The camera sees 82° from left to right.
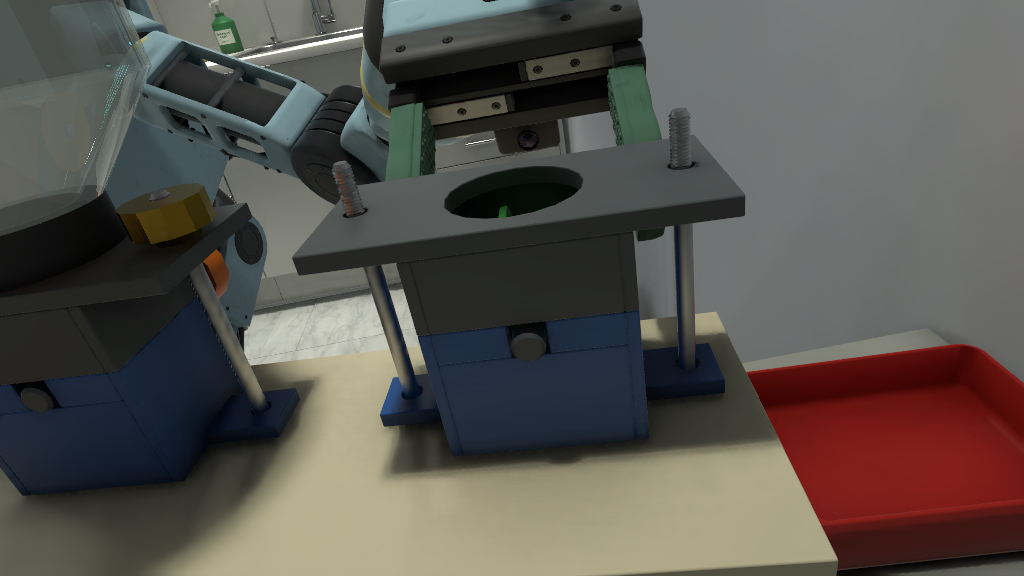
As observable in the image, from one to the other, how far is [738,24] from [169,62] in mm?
588

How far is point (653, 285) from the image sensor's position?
124.3 centimetres

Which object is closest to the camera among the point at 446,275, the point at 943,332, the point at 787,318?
the point at 446,275

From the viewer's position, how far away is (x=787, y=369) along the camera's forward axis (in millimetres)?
347

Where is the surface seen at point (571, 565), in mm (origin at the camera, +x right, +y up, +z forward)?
(15, -72, 153)

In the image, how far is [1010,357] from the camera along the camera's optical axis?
1.179ft

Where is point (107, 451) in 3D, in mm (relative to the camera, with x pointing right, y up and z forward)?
(-137, -55, 201)

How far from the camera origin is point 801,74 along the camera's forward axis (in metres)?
0.529

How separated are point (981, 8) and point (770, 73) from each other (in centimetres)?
25.7

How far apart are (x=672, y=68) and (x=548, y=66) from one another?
69.1 centimetres

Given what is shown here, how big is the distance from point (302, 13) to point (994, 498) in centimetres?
261.3

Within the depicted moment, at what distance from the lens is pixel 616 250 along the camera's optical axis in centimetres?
15.5

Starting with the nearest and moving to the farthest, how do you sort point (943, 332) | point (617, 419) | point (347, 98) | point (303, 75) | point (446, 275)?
point (446, 275)
point (617, 419)
point (943, 332)
point (347, 98)
point (303, 75)

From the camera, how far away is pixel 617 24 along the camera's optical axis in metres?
0.239

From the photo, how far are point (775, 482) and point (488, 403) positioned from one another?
8.5 centimetres

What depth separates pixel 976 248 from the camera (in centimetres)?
36.9

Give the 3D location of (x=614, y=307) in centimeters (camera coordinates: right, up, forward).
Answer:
(2.8, -0.5, 16.4)

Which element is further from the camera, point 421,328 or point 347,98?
point 347,98

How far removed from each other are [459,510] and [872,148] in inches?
17.17

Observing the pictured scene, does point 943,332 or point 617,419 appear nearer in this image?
point 617,419

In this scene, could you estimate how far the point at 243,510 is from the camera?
0.622ft

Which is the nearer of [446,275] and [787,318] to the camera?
[446,275]

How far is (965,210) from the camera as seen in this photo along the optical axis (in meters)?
0.372
